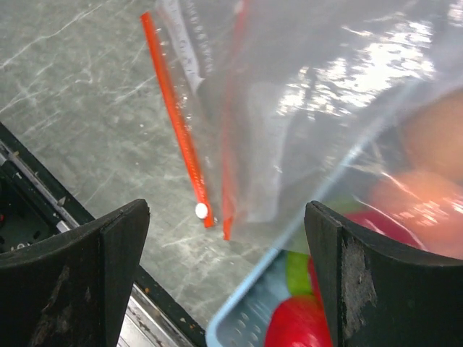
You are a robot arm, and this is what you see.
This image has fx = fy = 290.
In this picture, how far from the camera is the white label? (in mm) Use a full sentence. From where the picture was taken, the white label is about 259mm away.
State whether the white label appears left or right of the gripper. Use a full sentence. From the hand's current position, the white label is to the left.
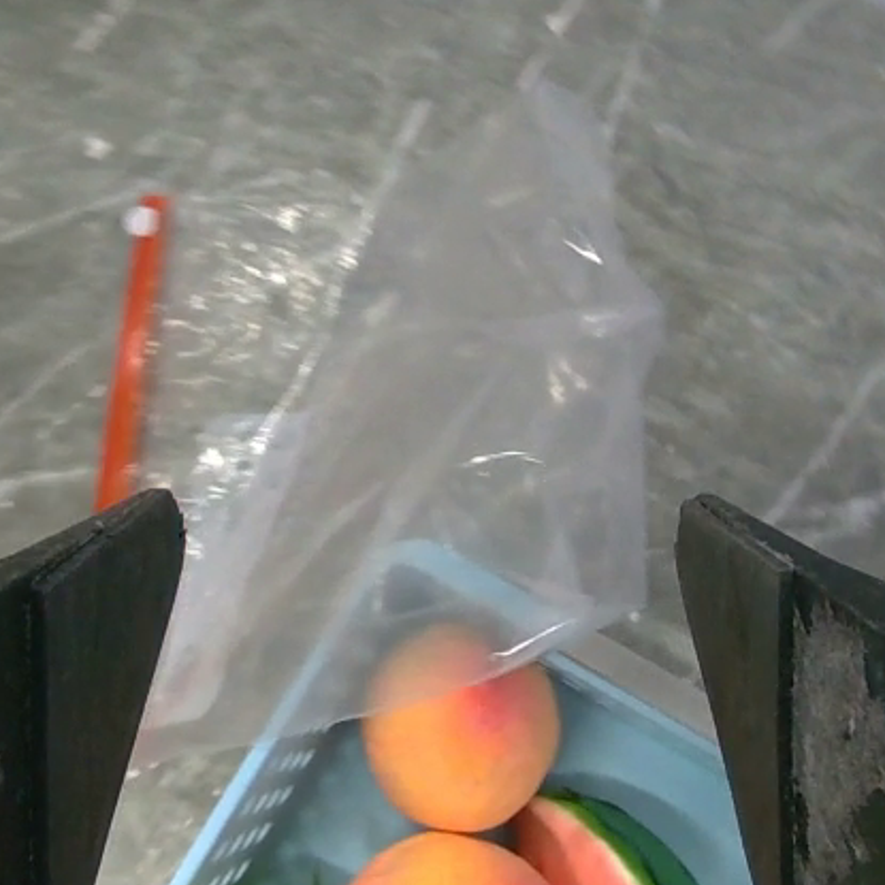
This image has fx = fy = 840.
In this picture, how far from the camera is the tray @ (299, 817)? (in mm) Use a full sentence. From where the picture was taken, the tray is about 327mm away.
State whether the tray appears left or right of the gripper. Use a full sentence. From the hand's current position, the tray is to the left.
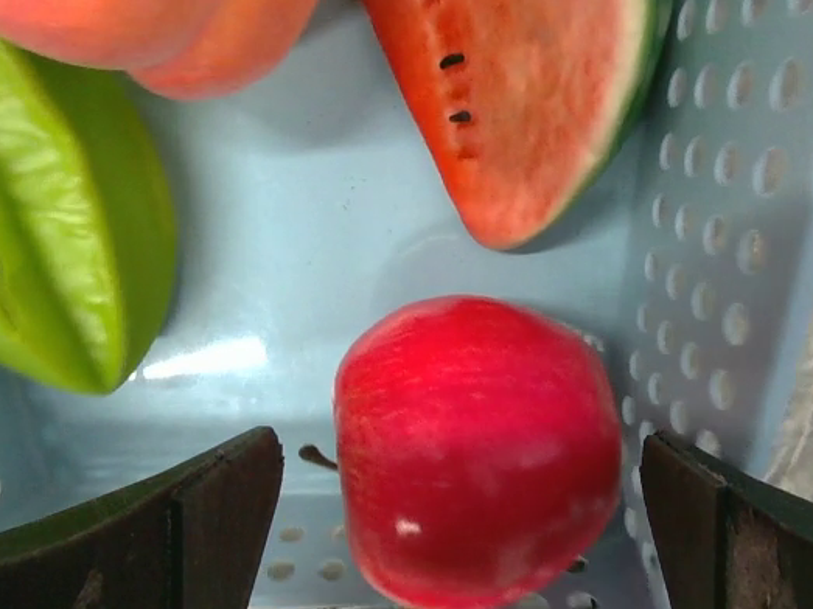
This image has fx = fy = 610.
In this picture, how far from the camera is the fruit @ (478, 428)? (in mm) Use a full sentence. From where the picture was taken, the fruit @ (478, 428) is about 133mm away.
